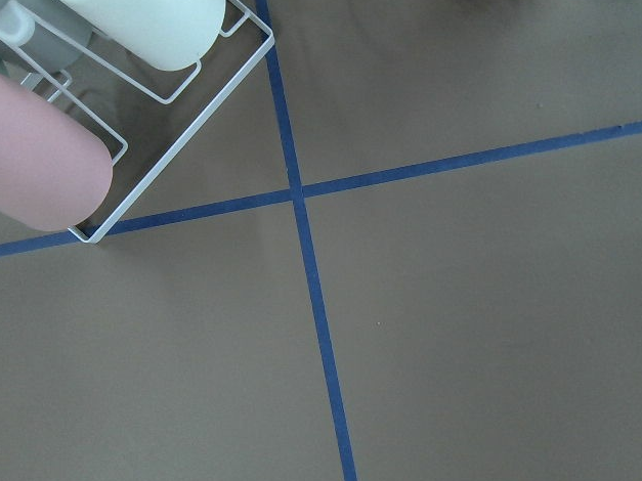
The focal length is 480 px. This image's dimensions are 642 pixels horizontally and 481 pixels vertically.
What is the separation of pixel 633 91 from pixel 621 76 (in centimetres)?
1.6

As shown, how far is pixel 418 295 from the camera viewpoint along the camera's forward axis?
38.1cm

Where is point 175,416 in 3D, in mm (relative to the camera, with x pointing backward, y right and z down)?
(-382, -117, 141)

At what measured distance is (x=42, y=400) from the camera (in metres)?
0.386

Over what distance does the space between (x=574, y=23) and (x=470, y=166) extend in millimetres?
146

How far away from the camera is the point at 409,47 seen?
39.1 cm

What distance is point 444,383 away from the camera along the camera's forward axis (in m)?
0.377

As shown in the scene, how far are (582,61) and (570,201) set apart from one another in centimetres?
11.4

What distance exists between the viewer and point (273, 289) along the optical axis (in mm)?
385

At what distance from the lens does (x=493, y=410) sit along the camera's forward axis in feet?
1.228

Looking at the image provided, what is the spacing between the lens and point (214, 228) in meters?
0.389

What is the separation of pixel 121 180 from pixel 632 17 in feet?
1.440

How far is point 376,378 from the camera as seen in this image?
0.379 metres

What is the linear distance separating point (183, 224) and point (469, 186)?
0.234 m

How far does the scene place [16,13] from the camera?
242 millimetres

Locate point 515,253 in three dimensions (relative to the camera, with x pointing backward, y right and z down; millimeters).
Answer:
(-380, 155, 10)

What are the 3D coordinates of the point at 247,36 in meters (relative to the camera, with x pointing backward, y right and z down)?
(-0.395, -0.061, -0.169)

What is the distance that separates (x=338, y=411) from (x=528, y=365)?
155 mm
